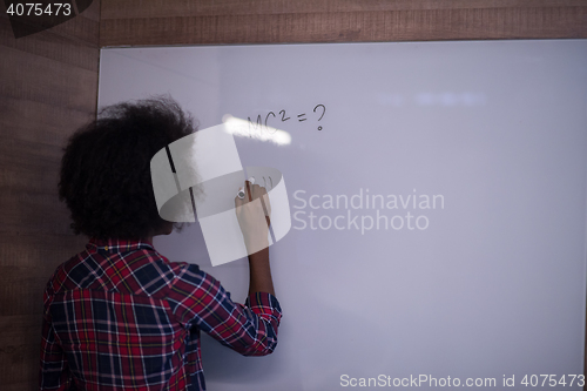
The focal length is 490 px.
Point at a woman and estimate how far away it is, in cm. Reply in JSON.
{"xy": [132, 278], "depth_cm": 124.7}
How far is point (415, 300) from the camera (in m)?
1.646
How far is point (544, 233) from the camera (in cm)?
162.0
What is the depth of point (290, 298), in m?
1.678
